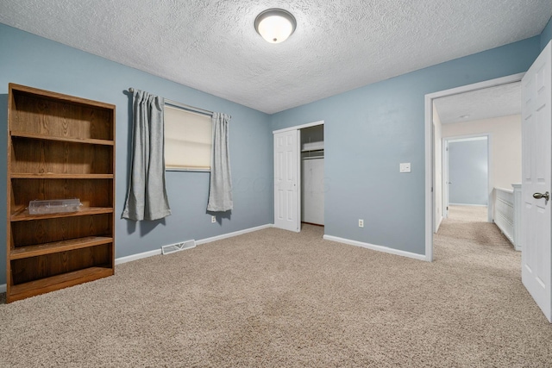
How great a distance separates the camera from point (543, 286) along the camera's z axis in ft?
5.37

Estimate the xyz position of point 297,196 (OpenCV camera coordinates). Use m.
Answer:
(0.41, 0.23, 4.24)

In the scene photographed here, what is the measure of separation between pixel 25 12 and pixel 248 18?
187 cm

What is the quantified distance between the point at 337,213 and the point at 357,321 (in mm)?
2176

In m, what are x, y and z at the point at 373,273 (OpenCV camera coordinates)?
(1.05, 0.96, 2.34)

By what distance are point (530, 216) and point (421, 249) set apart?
3.56 ft

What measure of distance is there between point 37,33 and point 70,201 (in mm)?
1638

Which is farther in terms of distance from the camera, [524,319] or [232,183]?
[232,183]

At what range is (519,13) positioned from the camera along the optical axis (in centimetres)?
183

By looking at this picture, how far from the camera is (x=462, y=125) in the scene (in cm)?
551

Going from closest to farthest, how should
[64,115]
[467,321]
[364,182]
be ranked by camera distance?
[467,321] < [64,115] < [364,182]

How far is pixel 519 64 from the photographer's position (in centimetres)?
221

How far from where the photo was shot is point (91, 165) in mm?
2434

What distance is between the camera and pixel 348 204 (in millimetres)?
3488

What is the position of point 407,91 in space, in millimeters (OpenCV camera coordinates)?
(1735, -1217, 2877)

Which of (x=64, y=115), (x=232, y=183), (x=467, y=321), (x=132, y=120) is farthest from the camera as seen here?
(x=232, y=183)

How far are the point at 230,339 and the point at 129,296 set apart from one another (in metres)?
1.10

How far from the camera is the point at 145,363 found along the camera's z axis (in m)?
1.19

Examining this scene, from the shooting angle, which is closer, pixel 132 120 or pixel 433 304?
pixel 433 304

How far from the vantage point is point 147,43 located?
88.4 inches

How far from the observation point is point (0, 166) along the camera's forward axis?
1938 millimetres

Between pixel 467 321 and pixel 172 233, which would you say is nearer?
pixel 467 321

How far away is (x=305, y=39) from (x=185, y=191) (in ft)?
8.33
